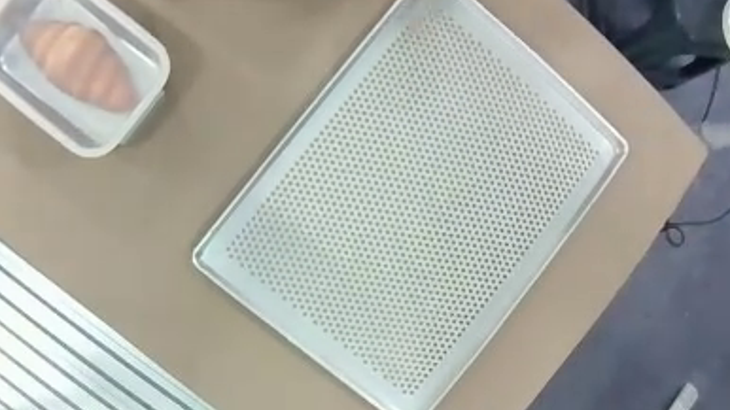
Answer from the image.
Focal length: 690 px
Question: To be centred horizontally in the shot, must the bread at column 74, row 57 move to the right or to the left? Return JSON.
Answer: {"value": "right"}

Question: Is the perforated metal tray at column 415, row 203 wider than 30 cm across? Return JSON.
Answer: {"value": true}

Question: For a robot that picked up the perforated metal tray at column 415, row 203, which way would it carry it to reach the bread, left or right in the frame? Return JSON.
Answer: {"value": "left"}

